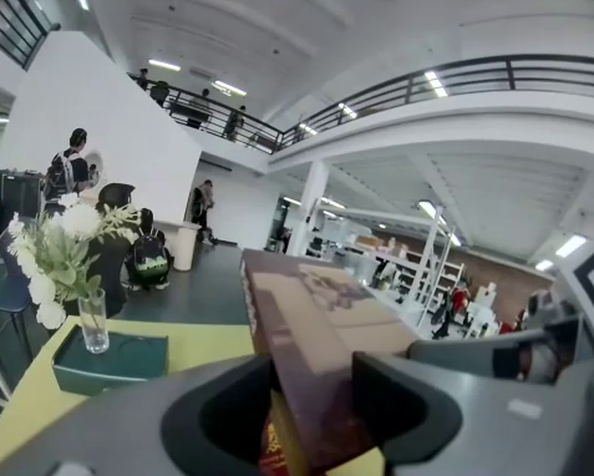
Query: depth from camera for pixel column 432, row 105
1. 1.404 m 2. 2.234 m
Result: 1
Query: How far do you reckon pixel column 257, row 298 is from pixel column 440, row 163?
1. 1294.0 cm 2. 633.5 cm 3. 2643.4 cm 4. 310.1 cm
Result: 4
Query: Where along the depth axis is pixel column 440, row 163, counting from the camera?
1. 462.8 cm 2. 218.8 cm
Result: 2
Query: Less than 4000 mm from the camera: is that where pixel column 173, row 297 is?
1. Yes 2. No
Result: 1
